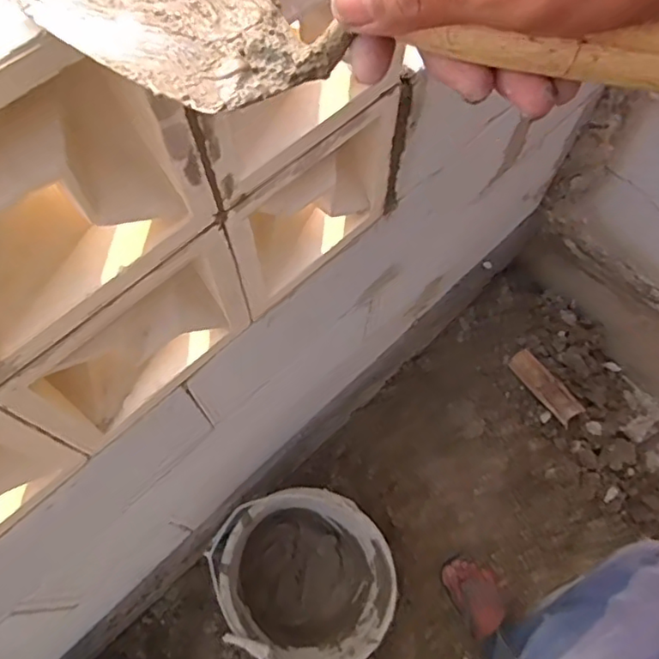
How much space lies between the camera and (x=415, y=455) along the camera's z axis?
1.35 m

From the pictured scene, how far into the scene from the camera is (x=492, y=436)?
1.40m

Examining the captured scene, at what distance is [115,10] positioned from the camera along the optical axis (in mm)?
235

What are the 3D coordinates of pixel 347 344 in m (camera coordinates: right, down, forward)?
(0.033, 0.024, 1.114)

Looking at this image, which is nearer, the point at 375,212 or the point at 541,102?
the point at 541,102

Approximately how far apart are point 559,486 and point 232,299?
1.12m

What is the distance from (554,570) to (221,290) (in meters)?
1.16

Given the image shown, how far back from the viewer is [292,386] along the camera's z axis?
1.07m

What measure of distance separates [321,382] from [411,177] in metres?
0.41

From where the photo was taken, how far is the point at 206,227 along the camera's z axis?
1.411ft

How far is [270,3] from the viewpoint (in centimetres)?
25.8

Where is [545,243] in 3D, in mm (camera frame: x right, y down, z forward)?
(499, -206, 1370)

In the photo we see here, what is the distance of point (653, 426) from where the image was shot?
1438mm

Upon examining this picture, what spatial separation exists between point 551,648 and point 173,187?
1.352 feet

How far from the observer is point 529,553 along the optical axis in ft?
4.47

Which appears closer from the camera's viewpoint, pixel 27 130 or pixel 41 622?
pixel 27 130

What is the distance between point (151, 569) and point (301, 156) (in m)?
0.83

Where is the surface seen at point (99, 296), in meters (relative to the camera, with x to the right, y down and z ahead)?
(-0.158, -0.024, 0.395)

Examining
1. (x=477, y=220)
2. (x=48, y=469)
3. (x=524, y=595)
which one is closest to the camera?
(x=48, y=469)

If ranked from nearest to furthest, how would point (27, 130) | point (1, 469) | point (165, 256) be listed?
point (27, 130), point (165, 256), point (1, 469)

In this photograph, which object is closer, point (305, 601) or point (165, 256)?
point (165, 256)

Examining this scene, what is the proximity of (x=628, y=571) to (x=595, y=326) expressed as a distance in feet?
3.42

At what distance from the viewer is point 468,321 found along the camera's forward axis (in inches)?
54.01
